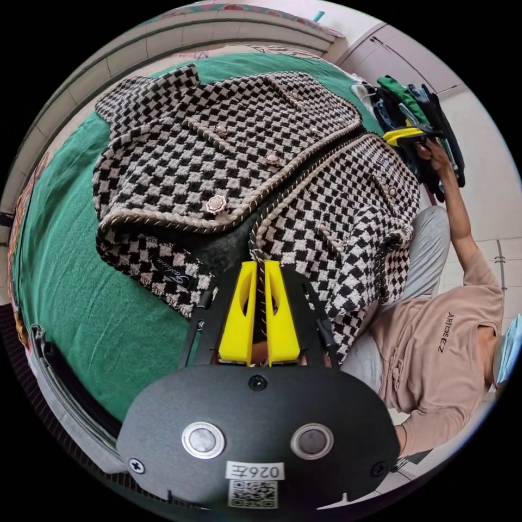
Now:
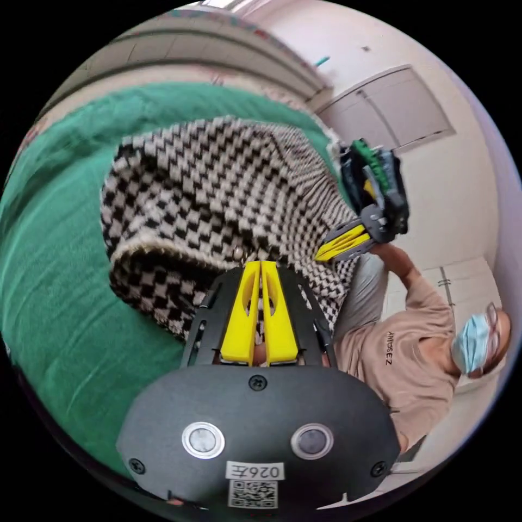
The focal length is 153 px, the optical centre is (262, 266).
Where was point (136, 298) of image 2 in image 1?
[125, 265]
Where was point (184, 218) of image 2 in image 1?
[157, 184]
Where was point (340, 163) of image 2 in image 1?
[372, 103]
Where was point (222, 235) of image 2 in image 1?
[200, 191]
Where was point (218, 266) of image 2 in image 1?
[194, 224]
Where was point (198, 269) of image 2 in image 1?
[174, 231]
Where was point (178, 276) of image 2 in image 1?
[155, 240]
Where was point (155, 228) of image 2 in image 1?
[126, 200]
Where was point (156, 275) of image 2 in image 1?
[140, 242]
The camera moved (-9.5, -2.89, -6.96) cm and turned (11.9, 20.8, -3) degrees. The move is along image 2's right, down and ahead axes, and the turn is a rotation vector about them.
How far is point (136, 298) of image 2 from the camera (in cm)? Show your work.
Same point in image 1: (125, 265)
Lens distortion: too large to triangulate
Depth by eye ≈ 16.4 cm
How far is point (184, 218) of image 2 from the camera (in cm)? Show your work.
Same point in image 1: (157, 184)
Lens distortion: too large to triangulate
Depth by eye ≈ 20.5 cm
